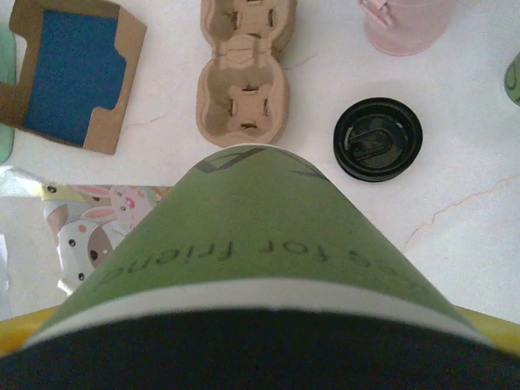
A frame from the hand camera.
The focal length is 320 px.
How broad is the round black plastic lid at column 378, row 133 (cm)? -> Looks like 8.8 centimeters.
